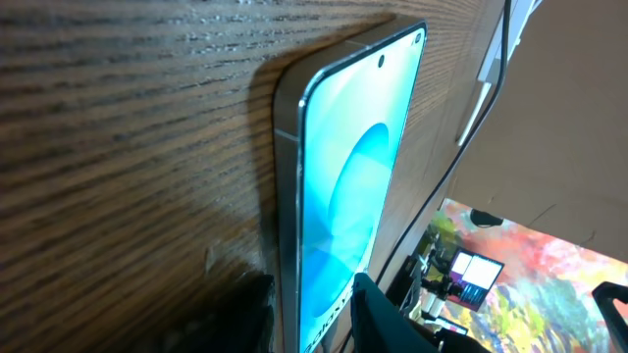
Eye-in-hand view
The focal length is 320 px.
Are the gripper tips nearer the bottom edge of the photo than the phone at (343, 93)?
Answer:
yes
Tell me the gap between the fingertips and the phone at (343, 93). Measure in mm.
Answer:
58 millimeters
